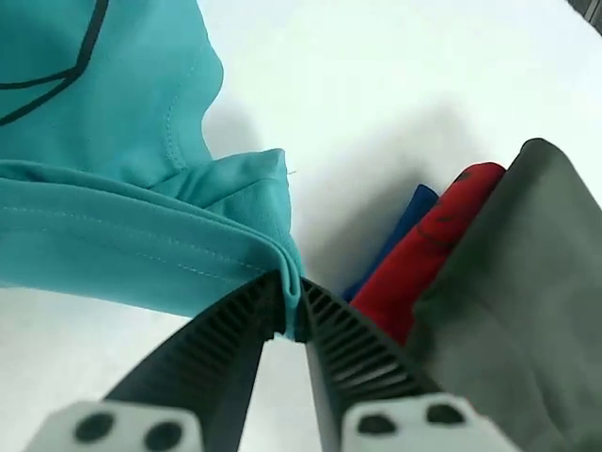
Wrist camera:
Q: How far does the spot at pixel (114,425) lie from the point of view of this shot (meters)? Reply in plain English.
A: The range from the camera to the spot at pixel (114,425) is 0.070 m.
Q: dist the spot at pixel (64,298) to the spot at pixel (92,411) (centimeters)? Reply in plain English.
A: The segment joining the spot at pixel (64,298) and the spot at pixel (92,411) has a length of 15.2 cm.
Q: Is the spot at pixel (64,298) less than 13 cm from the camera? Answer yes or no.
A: no
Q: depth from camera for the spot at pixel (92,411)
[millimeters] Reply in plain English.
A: In this image, the depth of the spot at pixel (92,411) is roughly 72 mm.
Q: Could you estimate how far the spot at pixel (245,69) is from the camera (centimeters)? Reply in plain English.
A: The range from the camera to the spot at pixel (245,69) is 23.4 cm.
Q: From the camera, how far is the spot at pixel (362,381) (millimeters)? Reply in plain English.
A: The range from the camera to the spot at pixel (362,381) is 87 mm.
